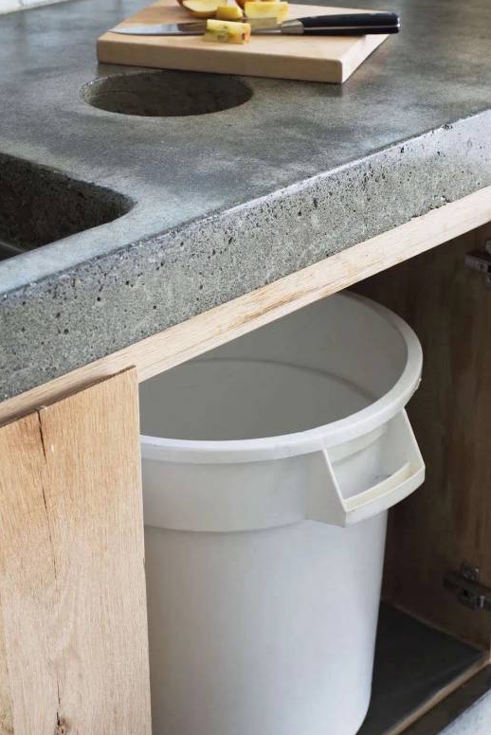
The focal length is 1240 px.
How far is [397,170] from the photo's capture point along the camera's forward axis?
1163 millimetres

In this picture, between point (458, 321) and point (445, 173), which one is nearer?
point (445, 173)

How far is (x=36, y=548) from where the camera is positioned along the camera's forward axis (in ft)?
3.11

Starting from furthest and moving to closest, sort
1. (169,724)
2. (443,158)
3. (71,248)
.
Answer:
(169,724) > (443,158) > (71,248)

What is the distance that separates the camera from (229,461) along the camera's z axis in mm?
1206

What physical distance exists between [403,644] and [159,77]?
85 centimetres

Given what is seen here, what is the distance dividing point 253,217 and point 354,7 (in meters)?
0.73

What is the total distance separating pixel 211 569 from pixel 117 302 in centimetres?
46

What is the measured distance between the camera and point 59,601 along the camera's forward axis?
0.99m

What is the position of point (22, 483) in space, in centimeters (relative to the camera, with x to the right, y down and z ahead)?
(-16, 9, 92)

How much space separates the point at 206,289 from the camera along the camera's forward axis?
1.02m

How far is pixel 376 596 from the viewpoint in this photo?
4.91ft

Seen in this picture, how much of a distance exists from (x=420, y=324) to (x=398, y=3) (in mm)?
450

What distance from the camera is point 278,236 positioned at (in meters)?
1.07

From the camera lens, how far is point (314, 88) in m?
1.33

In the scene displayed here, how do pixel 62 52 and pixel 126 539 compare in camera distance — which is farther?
pixel 62 52

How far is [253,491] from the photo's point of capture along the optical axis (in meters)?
1.24

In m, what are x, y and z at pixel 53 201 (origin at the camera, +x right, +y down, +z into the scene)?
(-0.17, -0.15, 1.11)

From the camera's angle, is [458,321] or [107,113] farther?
[458,321]

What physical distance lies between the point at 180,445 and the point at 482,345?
1.63 feet

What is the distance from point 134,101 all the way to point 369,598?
642 mm

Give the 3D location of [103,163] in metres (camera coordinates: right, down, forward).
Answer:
(-0.13, -0.19, 1.13)

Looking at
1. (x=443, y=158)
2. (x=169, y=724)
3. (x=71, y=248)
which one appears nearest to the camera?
(x=71, y=248)
